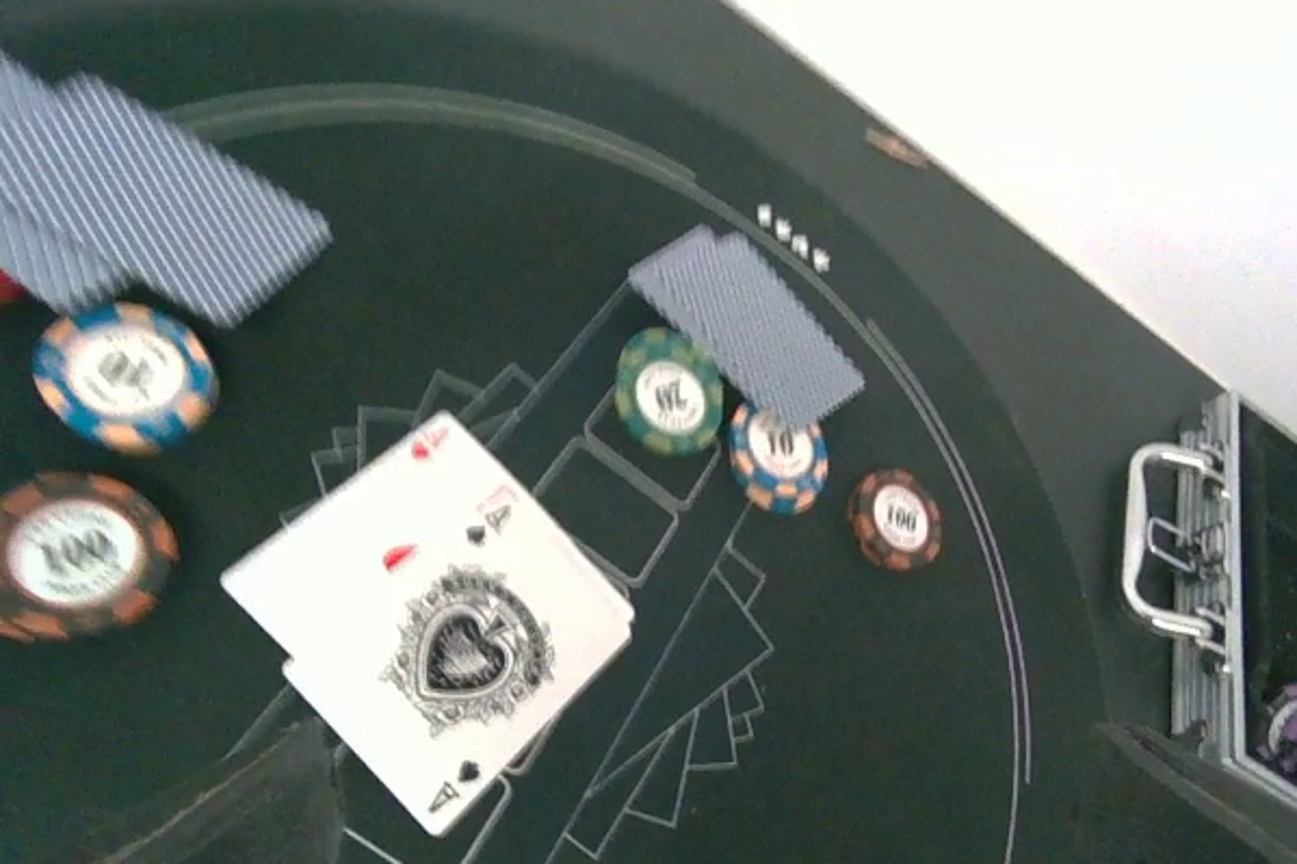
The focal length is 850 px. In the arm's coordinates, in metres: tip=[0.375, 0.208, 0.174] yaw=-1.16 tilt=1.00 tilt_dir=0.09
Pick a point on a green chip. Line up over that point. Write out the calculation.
Green chip: at (665, 377)
Going straight down, the gripper lands at: (439, 848)
Gap right in the picture ≈ 0.052 m
Gap up in the picture ≈ 0.151 m
Picture right, in the arm's axes = (cos(yaw), sin(yaw)) = (cos(-1.16), sin(-1.16)) = (0.399, -0.917)
Picture up, in the arm's axes = (-sin(yaw), cos(yaw)) = (0.917, 0.399)
Move = gap right · picture right + gap up · picture up = 0.052 · (0.399, -0.917) + 0.151 · (0.917, 0.399) = (0.159, 0.013) m
New position = tip + move = (0.375, 0.208) + (0.159, 0.013) = (0.534, 0.221) m
Length of the move = √(0.159² + 0.013²) = 0.160 m
Lined up before moving (within 0.02 m)? 0.160 ≥ 0.02, so no
